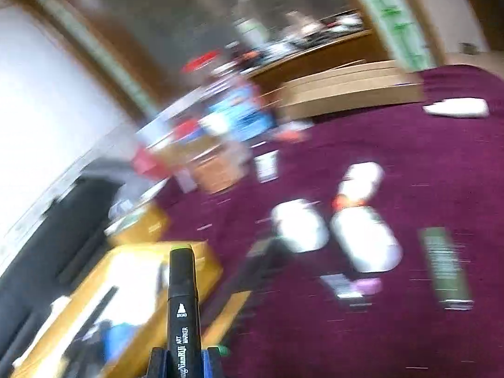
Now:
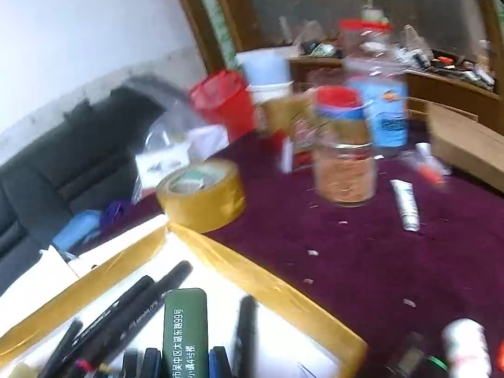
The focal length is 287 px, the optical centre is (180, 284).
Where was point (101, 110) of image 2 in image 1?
[71, 201]
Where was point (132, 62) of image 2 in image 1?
[83, 152]
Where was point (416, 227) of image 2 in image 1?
[274, 176]
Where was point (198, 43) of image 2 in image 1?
[131, 117]
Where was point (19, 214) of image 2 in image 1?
[33, 305]
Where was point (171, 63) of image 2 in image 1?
[114, 142]
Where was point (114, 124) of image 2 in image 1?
[86, 209]
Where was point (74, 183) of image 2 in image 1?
[70, 267]
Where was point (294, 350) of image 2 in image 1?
hidden
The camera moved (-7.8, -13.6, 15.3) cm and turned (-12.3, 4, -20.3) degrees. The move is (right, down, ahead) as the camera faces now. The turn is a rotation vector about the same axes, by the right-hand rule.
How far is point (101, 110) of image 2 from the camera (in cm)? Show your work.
Match in image 1: (71, 201)
Lens distortion: too large to triangulate
Estimated depth ≈ 110.6 cm
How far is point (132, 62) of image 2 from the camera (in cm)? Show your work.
Match in image 1: (83, 152)
Lens distortion: too large to triangulate
Estimated depth ≈ 119.6 cm
